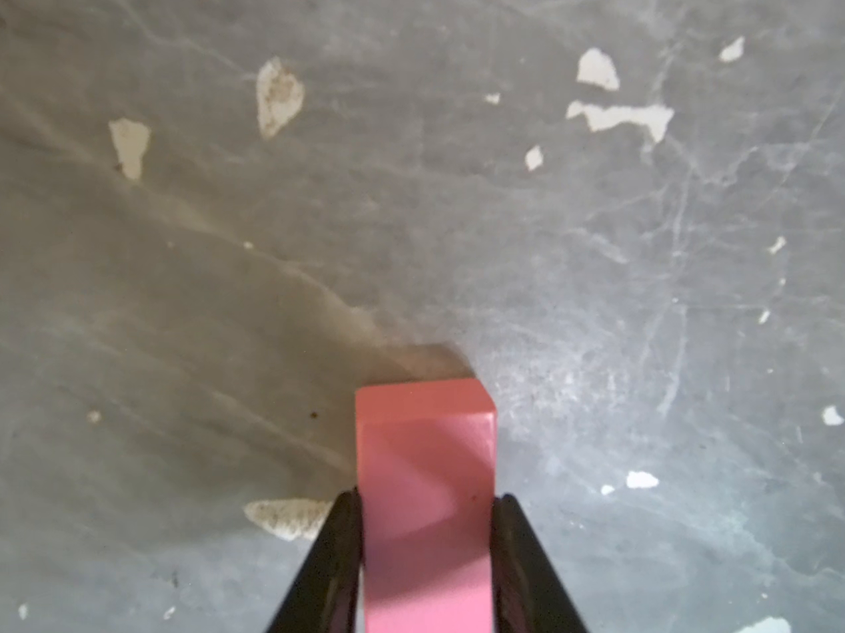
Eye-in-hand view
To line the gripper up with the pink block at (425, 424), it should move 1 mm to the right and 22 mm up.
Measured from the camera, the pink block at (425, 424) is 88 mm away.
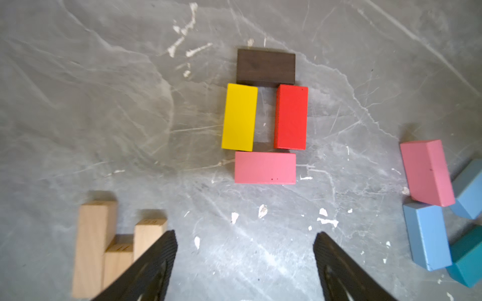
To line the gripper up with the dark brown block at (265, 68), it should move 23 mm to the right and 76 mm up.
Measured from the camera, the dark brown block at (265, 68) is 169 mm away.
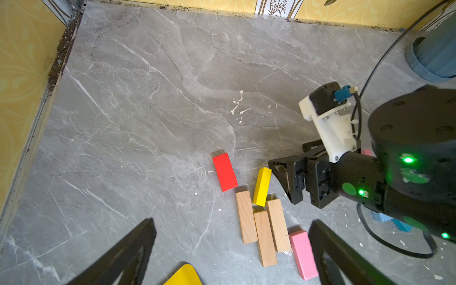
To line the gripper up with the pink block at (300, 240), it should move 118 mm to the right and 176 mm down.
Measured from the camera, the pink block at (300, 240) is 266 mm away.
